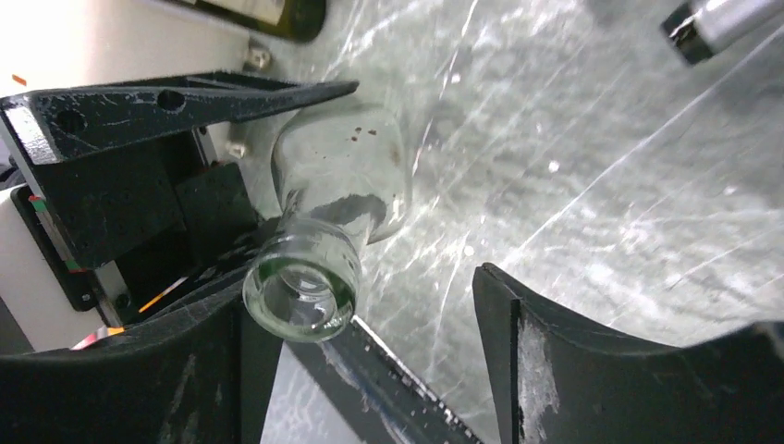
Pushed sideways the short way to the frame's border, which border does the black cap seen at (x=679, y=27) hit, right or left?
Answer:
right
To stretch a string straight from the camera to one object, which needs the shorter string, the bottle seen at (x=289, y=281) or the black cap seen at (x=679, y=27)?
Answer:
the bottle
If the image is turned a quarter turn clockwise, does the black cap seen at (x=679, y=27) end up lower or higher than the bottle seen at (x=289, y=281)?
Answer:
lower
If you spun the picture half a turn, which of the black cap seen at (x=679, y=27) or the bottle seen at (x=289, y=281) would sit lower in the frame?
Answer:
the black cap
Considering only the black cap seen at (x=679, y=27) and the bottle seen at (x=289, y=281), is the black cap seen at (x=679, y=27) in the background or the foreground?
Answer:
the background
